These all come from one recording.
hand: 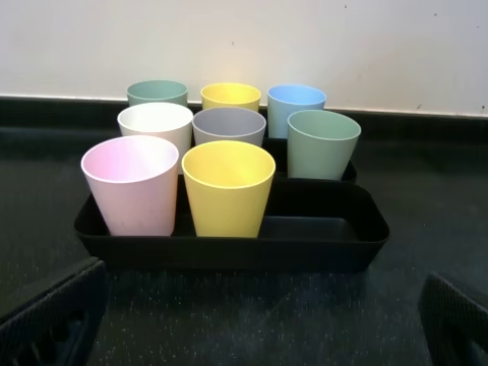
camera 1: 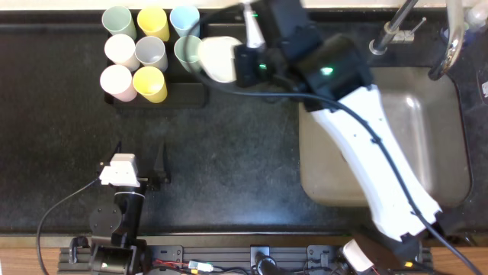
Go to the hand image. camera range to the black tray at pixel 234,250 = 26.3 centimetres
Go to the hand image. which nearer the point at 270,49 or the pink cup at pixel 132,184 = the pink cup at pixel 132,184
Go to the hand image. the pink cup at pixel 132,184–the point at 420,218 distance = 29.6 centimetres
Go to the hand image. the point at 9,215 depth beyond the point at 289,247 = 7.2 centimetres
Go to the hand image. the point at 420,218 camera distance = 35.3 centimetres
